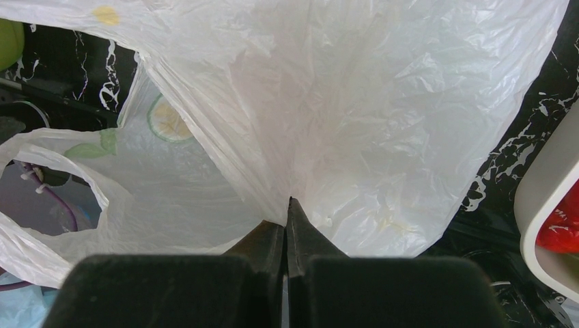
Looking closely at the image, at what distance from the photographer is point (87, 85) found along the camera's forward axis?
1.220ft

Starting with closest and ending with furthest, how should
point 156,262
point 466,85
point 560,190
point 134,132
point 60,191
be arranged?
point 156,262, point 560,190, point 466,85, point 134,132, point 60,191

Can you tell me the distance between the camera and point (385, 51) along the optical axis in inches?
10.25

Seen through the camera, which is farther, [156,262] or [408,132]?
[408,132]

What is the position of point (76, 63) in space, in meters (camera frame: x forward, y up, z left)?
(0.364, 0.128, 0.265)

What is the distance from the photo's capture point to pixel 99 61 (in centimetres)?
35.6

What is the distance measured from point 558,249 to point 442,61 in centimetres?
20.7

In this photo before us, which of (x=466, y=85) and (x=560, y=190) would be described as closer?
(x=560, y=190)

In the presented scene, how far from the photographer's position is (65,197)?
449 millimetres

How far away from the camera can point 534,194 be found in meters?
0.26

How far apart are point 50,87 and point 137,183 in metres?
0.22

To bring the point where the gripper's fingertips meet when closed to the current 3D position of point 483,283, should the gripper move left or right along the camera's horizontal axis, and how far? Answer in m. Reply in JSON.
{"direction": "right", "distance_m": 0.023}

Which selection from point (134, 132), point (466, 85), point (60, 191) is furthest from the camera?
point (60, 191)

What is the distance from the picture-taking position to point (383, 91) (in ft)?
0.88

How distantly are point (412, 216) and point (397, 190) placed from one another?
0.03m

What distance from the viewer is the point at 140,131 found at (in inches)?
13.07

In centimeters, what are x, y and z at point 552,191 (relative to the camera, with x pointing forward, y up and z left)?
(23.6, -2.0, -21.2)

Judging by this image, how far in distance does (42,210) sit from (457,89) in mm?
596

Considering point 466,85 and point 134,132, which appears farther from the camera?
point 134,132

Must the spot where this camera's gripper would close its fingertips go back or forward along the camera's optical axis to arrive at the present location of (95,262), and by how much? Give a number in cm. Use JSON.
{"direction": "back", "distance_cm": 11.6}

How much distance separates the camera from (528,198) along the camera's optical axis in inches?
10.63

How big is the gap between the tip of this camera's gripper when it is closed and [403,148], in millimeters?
168

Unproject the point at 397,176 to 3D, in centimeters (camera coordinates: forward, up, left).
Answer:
(27.6, -0.9, -10.1)

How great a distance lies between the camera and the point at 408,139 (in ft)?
0.90

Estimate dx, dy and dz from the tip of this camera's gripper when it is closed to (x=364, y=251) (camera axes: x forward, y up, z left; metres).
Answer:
(0.108, -0.055, -0.067)

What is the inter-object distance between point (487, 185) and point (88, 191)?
1.736ft
